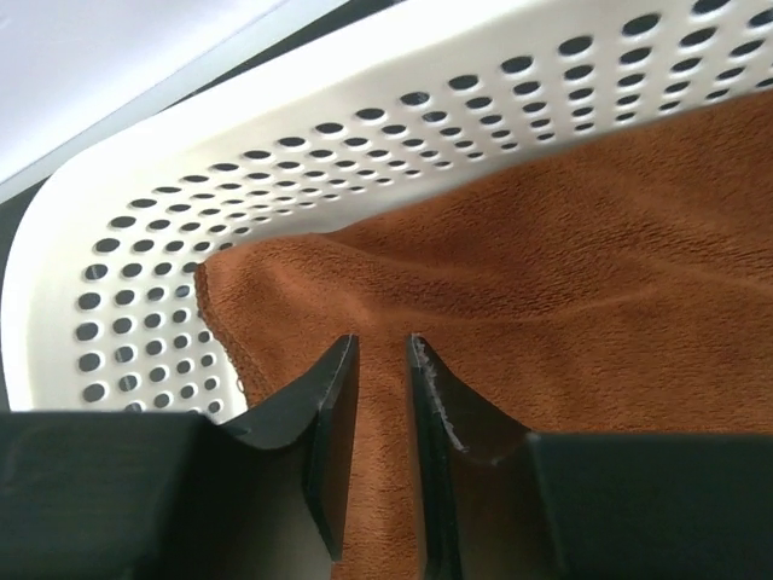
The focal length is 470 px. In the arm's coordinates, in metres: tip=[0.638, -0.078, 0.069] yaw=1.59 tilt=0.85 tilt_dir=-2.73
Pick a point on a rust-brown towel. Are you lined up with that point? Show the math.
Rust-brown towel: pixel (581, 279)
Going straight down, the gripper lands at: (413, 330)
Gap right in the image ≈ 0.057 m
Gap up in the image ≈ 0.020 m
Image right, in the arm's axes = (cos(yaw), sin(yaw)) = (cos(1.59), sin(1.59)) = (-0.019, 1.000)
Image up, in the arm's axes = (-sin(yaw), cos(yaw)) = (-1.000, -0.019)
Move = gap right * image right + gap up * image up = 0.057 * (-0.019, 1.000) + 0.020 * (-1.000, -0.019) = (-0.021, 0.057) m
Target = tip + move = (0.638, -0.078) + (-0.021, 0.057) = (0.617, -0.021) m
Length of the move = sqrt((-0.021)^2 + 0.057^2) = 0.061 m
Lined up (within 0.02 m)? 0.061 >= 0.02, so no
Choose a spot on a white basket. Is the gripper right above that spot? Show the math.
White basket: pixel (361, 132)
Going straight down, the gripper lands at: (413, 330)
Gap right in the image ≈ 0.003 m
Gap up in the image ≈ 0.062 m
Image right, in the arm's axes = (cos(yaw), sin(yaw)) = (cos(1.59), sin(1.59)) = (-0.019, 1.000)
Image up, in the arm's axes = (-sin(yaw), cos(yaw)) = (-1.000, -0.019)
Move = gap right * image right + gap up * image up = 0.003 * (-0.019, 1.000) + 0.062 * (-1.000, -0.019) = (-0.062, 0.002) m
Target = tip + move = (0.638, -0.078) + (-0.062, 0.002) = (0.576, -0.076) m
Length of the move = sqrt((-0.062)^2 + 0.002^2) = 0.062 m
Lined up (within 0.02 m)? 0.062 >= 0.02, so no
